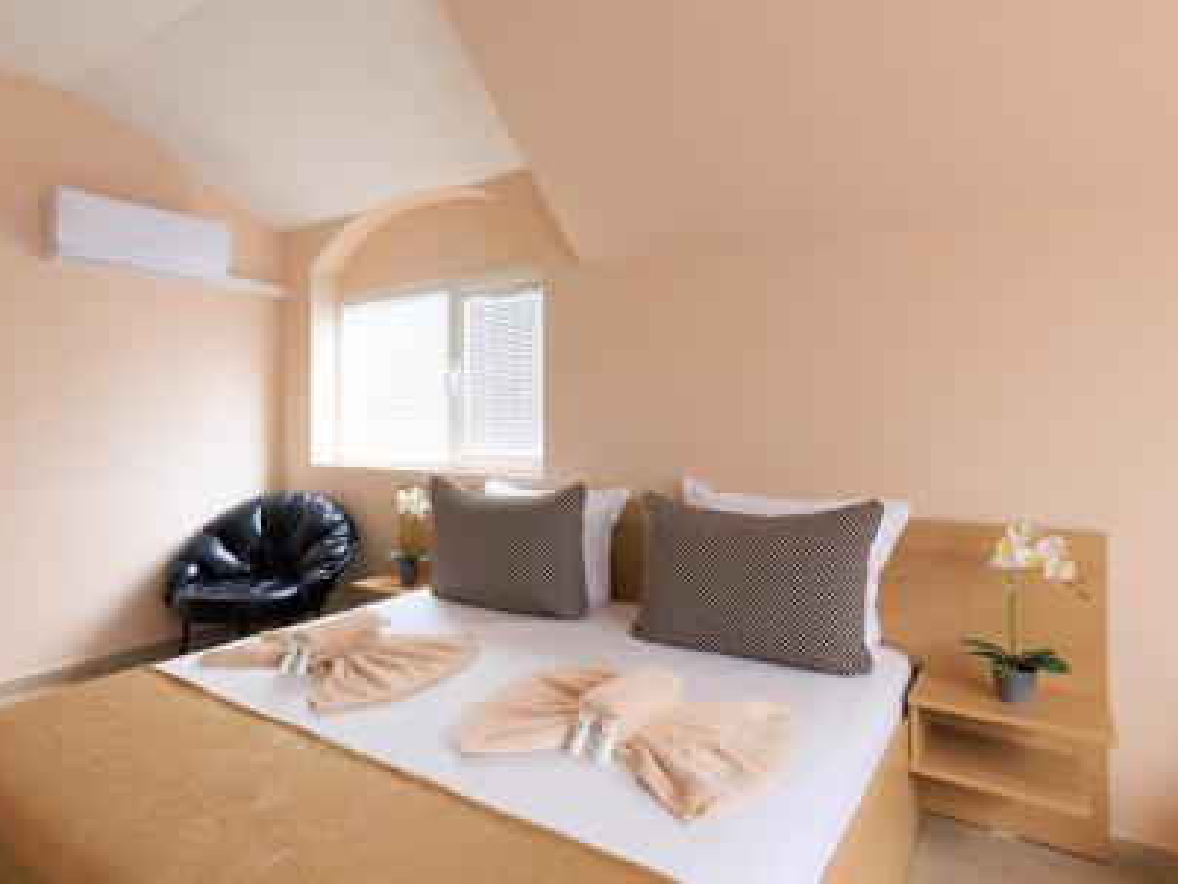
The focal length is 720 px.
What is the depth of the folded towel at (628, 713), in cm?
151.7
